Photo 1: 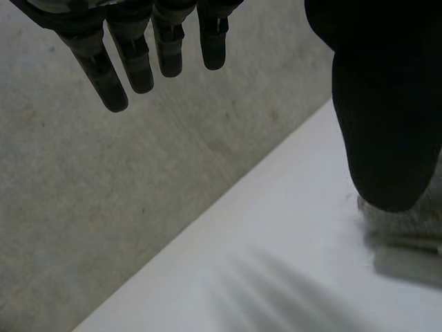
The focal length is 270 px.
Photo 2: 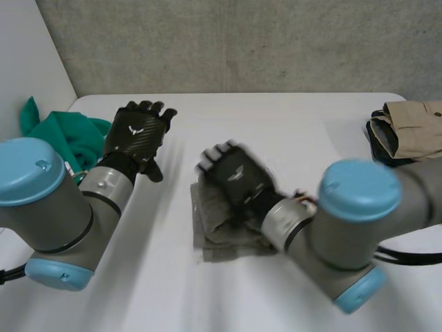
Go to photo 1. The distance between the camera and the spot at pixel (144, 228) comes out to 25 in.
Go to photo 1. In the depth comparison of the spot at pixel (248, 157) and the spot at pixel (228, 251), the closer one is the spot at pixel (228, 251).
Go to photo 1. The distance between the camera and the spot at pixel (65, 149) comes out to 23 in.
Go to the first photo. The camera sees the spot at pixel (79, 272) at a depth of 23 in.
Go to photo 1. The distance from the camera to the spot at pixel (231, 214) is 22 in.
